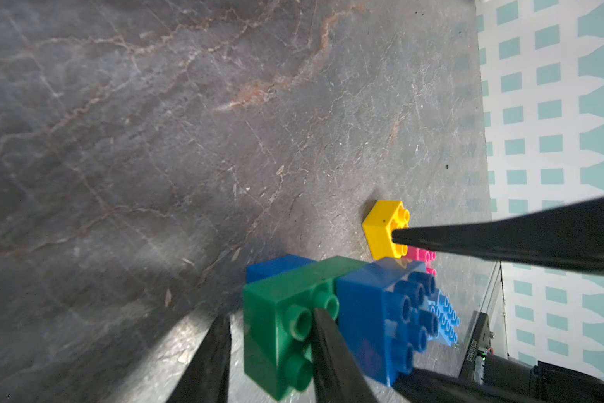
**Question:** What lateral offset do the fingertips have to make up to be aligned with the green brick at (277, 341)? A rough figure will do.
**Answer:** right: 4 mm

